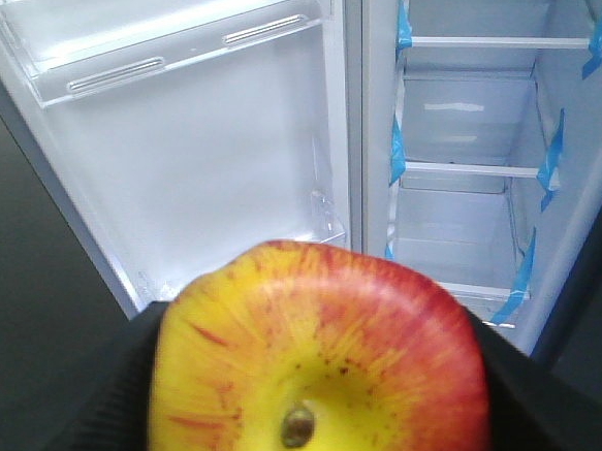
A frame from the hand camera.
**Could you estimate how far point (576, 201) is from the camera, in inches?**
Roughly 32.2 in.

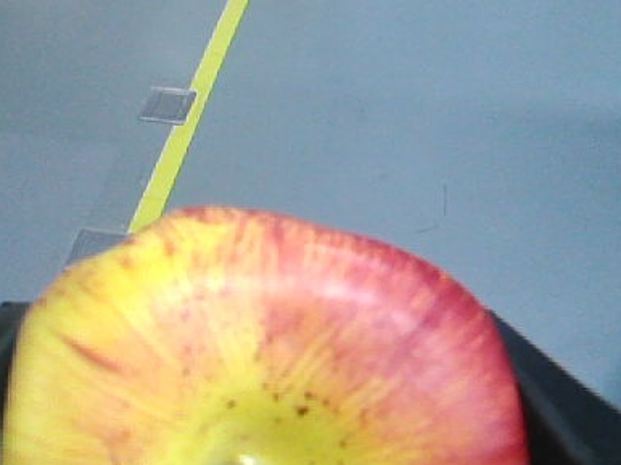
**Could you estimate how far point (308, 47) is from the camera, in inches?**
Roughly 76.4 in.

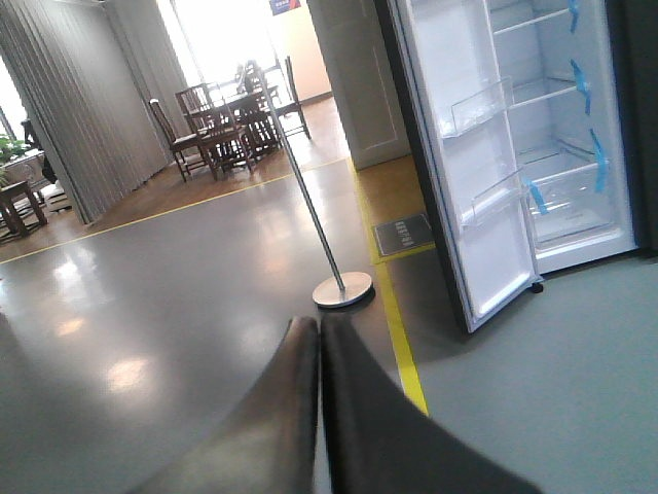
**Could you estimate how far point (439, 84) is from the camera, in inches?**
Roughly 55.0 in.

